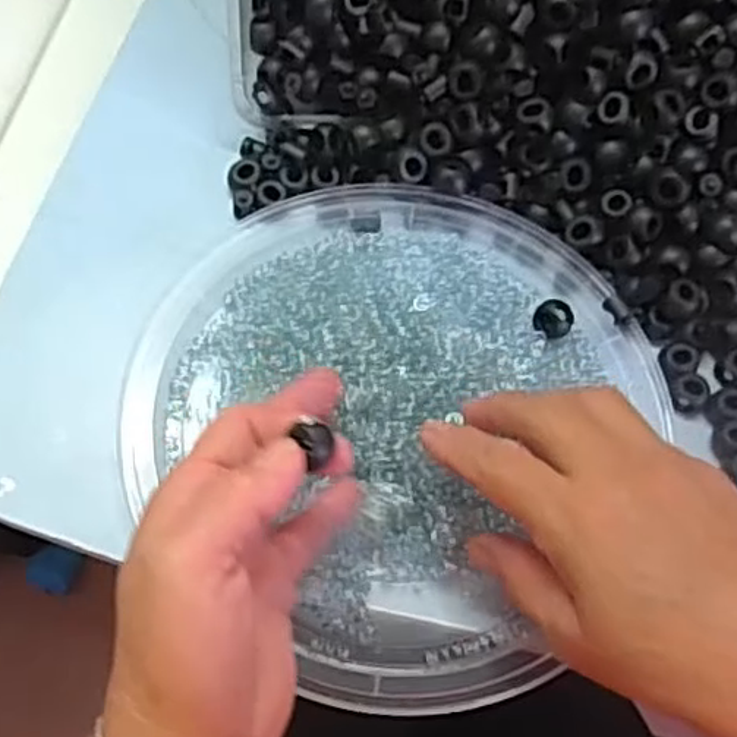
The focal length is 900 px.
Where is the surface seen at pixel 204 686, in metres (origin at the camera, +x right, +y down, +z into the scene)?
(-0.048, 0.093, 0.250)

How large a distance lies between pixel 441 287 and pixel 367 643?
167 millimetres

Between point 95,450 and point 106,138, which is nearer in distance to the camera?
point 95,450

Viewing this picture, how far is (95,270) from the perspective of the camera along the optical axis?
0.421 meters

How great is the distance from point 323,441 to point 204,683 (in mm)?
86

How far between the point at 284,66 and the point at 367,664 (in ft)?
0.907

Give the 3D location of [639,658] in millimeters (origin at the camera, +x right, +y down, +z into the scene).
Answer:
(86, 94, 291)

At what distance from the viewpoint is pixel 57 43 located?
0.571 meters

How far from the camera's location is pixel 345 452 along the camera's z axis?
30.0cm

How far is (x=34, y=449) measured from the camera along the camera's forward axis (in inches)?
15.33

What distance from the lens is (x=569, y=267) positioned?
1.467 feet

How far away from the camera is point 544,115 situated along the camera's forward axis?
1.442 ft

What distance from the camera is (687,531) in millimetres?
300

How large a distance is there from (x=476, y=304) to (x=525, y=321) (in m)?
0.023

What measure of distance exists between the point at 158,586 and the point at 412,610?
153 mm

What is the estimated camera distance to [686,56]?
0.442 meters

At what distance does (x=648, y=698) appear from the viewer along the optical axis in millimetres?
295

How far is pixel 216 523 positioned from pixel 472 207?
25.0cm

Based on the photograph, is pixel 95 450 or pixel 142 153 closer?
pixel 95 450

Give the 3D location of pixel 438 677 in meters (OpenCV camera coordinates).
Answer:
(0.029, 0.129, 0.365)
